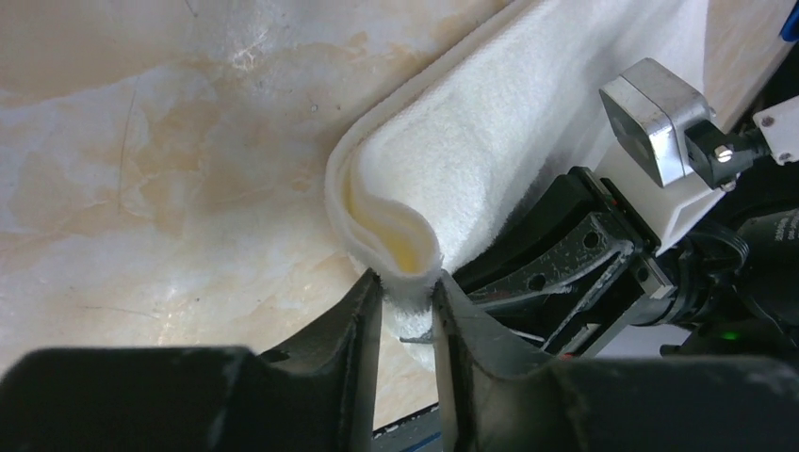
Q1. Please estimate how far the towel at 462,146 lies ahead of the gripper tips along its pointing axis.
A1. 0.056m

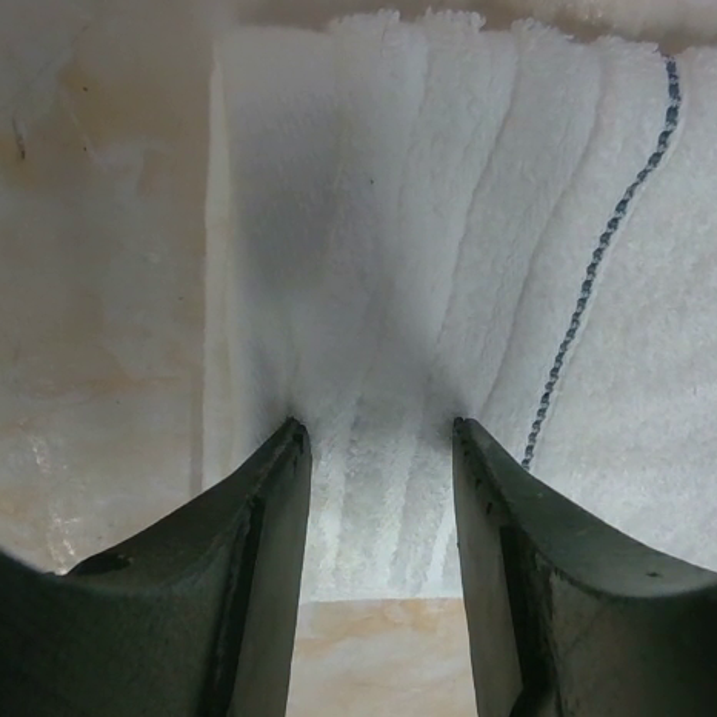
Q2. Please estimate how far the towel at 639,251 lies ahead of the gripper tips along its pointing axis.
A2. 0.020m

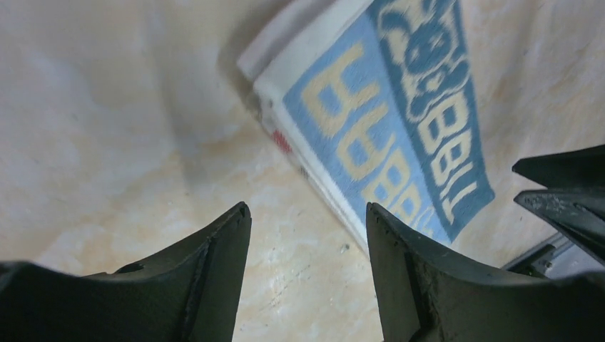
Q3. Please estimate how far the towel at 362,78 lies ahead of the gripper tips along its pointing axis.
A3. 0.068m

